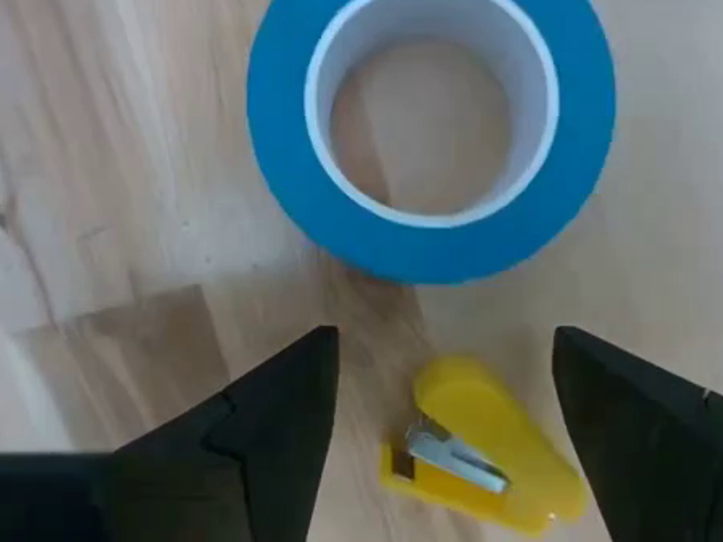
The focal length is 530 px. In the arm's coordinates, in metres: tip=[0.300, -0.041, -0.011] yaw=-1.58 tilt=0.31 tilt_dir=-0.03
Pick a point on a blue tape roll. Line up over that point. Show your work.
Blue tape roll: at (431, 115)
Going straight down, the gripper lands at: (450, 347)
Gap right in the picture ≈ -0.004 m
Gap up in the picture ≈ 0.048 m
Picture right, in the arm's axes = (cos(yaw), sin(yaw)) = (cos(-1.58), sin(-1.58)) = (-0.009, -1.000)
Picture up, in the arm's axes = (-sin(yaw), cos(yaw)) = (1.000, -0.009)
Move = gap right × picture right + gap up × picture up = -0.004 × (-0.009, -1.000) + 0.048 × (1.000, -0.009) = (0.048, 0.004) m
Target = tip + move = (0.300, -0.041) + (0.048, 0.004) = (0.348, -0.037) m
Distance to move = √(0.048² + 0.004²) = 0.048 m
Lined up to begin with (within 0.02 m)? 0.048 ≥ 0.02, so no
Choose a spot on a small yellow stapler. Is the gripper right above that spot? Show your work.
Small yellow stapler: at (480, 452)
Going straight down, the gripper lands at: (450, 347)
Gap right in the picture ≈ 0.005 m
Gap up in the picture ≈ -0.020 m
Picture right, in the arm's axes = (cos(yaw), sin(yaw)) = (cos(-1.58), sin(-1.58)) = (-0.009, -1.000)
Picture up, in the arm's axes = (-sin(yaw), cos(yaw)) = (1.000, -0.009)
Move = gap right × picture right + gap up × picture up = 0.005 × (-0.009, -1.000) + (-0.020) × (1.000, -0.009) = (-0.020, -0.005) m
Target = tip + move = (0.300, -0.041) + (-0.020, -0.005) = (0.280, -0.046) m
Distance to move = √((-0.020)² + (-0.005)²) = 0.021 m
Lined up (within 0.02 m)? 0.021 ≥ 0.02, so no
